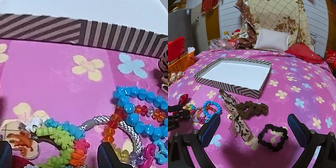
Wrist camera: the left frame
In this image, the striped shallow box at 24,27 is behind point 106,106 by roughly 3cm.
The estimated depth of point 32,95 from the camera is 18cm.
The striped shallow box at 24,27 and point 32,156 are 15cm apart.
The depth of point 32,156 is 14cm.
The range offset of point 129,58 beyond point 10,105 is 7cm.
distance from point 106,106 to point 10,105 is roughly 9cm
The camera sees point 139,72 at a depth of 22cm.
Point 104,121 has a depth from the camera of 17cm.
